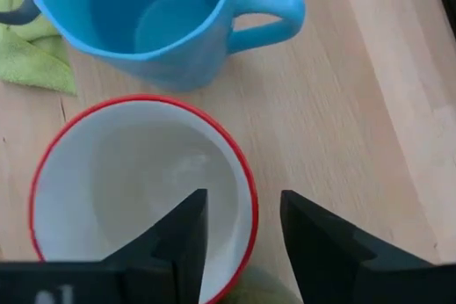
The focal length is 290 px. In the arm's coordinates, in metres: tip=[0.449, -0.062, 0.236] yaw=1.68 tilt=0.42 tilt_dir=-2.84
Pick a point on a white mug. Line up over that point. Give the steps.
White mug: at (97, 167)
Spot straight below the gripper: (245, 205)
Gap right in the image ≈ -0.062 m
Gap up in the image ≈ 0.014 m
Image right, in the arm's axes = (cos(yaw), sin(yaw)) = (cos(1.68), sin(1.68)) = (-0.109, 0.994)
Image up, in the arm's axes = (-sin(yaw), cos(yaw)) = (-0.994, -0.109)
Move = gap right * image right + gap up * image up = -0.062 * (-0.109, 0.994) + 0.014 * (-0.994, -0.109) = (-0.007, -0.063) m
New position = tip + move = (0.449, -0.062) + (-0.007, -0.063) = (0.442, -0.125) m
Length of the move = sqrt((-0.007)^2 + (-0.063)^2) = 0.063 m
Lined up before moving (within 0.02 m)? 0.063 >= 0.02, so no
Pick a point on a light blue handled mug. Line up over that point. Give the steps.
Light blue handled mug: at (159, 26)
Spot straight below the gripper: (245, 205)
Gap right in the image ≈ -0.058 m
Gap up in the image ≈ 0.113 m
Image right, in the arm's axes = (cos(yaw), sin(yaw)) = (cos(1.68), sin(1.68)) = (-0.109, 0.994)
Image up, in the arm's axes = (-sin(yaw), cos(yaw)) = (-0.994, -0.109)
Move = gap right * image right + gap up * image up = -0.058 * (-0.109, 0.994) + 0.113 * (-0.994, -0.109) = (-0.106, -0.070) m
New position = tip + move = (0.449, -0.062) + (-0.106, -0.070) = (0.343, -0.132) m
Length of the move = sqrt((-0.106)^2 + (-0.070)^2) = 0.127 m
Lined up before moving (within 0.02 m)? 0.127 >= 0.02, so no
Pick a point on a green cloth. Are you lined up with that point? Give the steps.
Green cloth: at (26, 49)
Spot straight below the gripper: (245, 205)
Gap right in the image ≈ -0.256 m
Gap up in the image ≈ 0.158 m
Image right, in the arm's axes = (cos(yaw), sin(yaw)) = (cos(1.68), sin(1.68)) = (-0.109, 0.994)
Image up, in the arm's axes = (-sin(yaw), cos(yaw)) = (-0.994, -0.109)
Move = gap right * image right + gap up * image up = -0.256 * (-0.109, 0.994) + 0.158 * (-0.994, -0.109) = (-0.129, -0.272) m
New position = tip + move = (0.449, -0.062) + (-0.129, -0.272) = (0.320, -0.334) m
Length of the move = sqrt((-0.129)^2 + (-0.272)^2) = 0.301 m
Lined up (within 0.02 m)? 0.301 >= 0.02, so no
